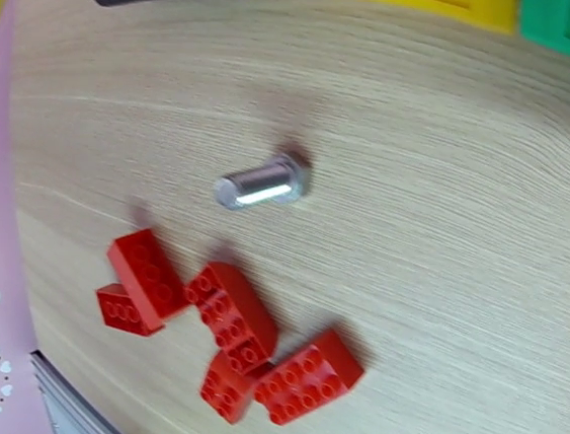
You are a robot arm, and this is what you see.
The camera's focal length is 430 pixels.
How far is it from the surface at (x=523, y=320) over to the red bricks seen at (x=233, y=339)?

roughly 0.158 m

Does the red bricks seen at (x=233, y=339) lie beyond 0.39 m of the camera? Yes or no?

no

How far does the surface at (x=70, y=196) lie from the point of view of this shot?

roughly 0.361 m

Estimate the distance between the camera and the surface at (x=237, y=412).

roughly 0.257 m

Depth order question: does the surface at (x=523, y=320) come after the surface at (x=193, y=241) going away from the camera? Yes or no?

no

